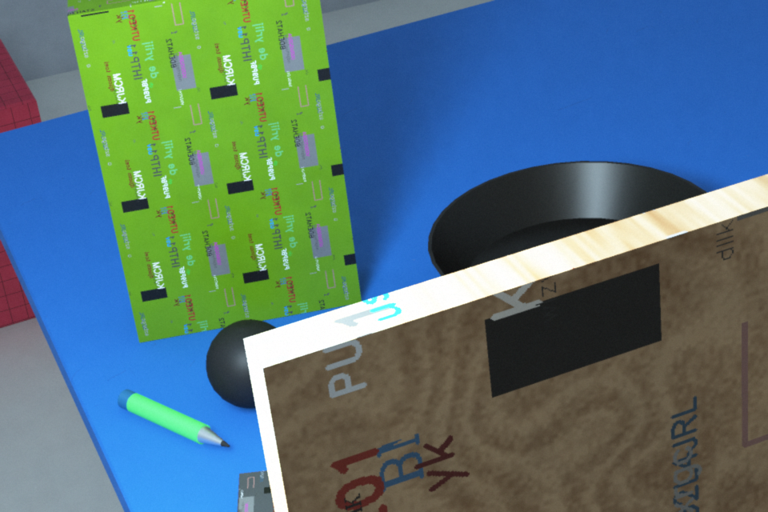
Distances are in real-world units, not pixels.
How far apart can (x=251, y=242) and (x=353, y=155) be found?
0.961ft

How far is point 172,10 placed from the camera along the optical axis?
1265 mm

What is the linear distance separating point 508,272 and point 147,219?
2.555 feet

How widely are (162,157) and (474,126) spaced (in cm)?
43.1

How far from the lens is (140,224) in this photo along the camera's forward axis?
134.8 cm

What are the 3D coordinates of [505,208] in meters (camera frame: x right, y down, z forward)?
(0.104, -0.041, 1.479)

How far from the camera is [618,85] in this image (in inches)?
67.24

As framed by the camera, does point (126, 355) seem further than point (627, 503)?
Yes

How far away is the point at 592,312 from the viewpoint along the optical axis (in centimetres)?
61.2

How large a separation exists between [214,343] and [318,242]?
143mm

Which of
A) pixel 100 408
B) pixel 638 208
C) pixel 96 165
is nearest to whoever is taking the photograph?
pixel 100 408

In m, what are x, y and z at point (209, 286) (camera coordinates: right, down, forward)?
(-0.140, 0.025, 1.386)

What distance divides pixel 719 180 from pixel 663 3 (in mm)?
397

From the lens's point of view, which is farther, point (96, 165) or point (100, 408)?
point (96, 165)

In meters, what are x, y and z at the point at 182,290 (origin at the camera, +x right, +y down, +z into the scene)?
(-0.162, 0.027, 1.383)

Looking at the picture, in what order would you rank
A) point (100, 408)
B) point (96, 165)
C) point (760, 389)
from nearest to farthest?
1. point (760, 389)
2. point (100, 408)
3. point (96, 165)

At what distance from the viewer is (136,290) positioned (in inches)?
54.20

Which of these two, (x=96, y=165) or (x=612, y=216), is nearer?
(x=612, y=216)

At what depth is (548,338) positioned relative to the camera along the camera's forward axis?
0.610 metres

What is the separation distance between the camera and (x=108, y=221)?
62.36 inches

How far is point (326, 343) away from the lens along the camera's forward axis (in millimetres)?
577

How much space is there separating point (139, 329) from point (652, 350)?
2.687 ft

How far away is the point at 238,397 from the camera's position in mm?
1277
